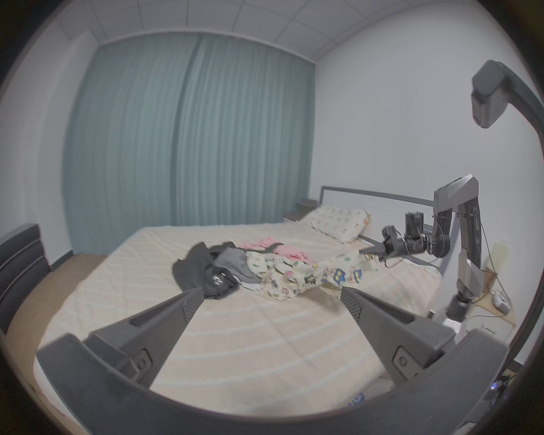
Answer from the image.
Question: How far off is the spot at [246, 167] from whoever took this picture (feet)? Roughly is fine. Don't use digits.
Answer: five feet

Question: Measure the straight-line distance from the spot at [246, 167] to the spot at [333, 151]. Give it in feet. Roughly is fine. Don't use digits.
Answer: three feet

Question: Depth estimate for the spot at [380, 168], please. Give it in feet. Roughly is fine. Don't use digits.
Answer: four feet

